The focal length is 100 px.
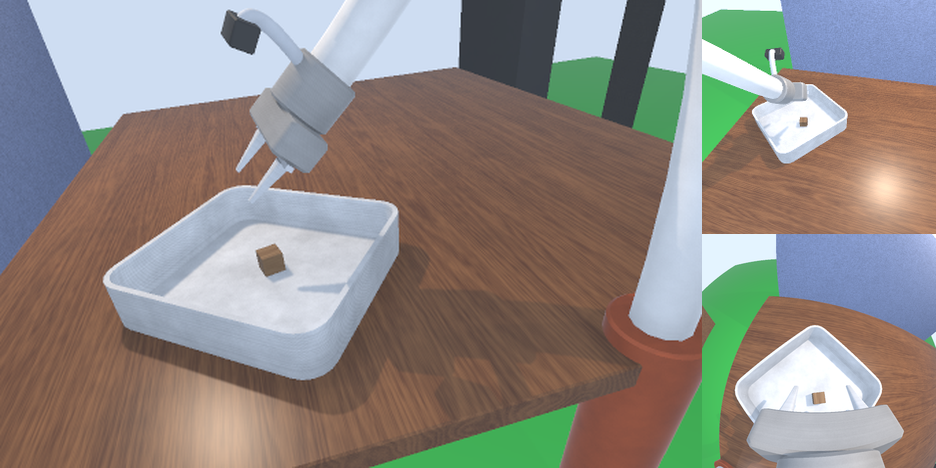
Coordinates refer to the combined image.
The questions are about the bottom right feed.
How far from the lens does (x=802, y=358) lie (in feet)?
0.948

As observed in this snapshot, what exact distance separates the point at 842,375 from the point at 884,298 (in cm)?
51.8

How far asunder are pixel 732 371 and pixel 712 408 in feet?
4.306

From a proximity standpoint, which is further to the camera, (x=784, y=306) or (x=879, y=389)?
(x=784, y=306)

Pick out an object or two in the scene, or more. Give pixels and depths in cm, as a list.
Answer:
- block (818,398): 22.3 cm
- bin (812,373): 27.4 cm

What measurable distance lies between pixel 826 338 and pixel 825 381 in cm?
11.8

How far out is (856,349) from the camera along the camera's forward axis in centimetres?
33.7

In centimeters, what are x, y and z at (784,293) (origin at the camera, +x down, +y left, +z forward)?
(-34.1, 19.7, 53.0)

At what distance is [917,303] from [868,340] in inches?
20.34

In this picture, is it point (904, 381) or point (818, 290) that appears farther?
point (818, 290)

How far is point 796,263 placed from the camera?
367 mm

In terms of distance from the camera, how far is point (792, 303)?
39.0 centimetres

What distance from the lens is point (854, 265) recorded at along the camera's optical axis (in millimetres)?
349

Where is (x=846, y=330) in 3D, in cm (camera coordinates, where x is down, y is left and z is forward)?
(-7.4, -10.2, 36.8)

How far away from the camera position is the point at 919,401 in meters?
0.280

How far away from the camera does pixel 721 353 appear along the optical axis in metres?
1.006

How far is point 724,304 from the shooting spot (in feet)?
4.623

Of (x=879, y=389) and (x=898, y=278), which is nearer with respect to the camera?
(x=879, y=389)
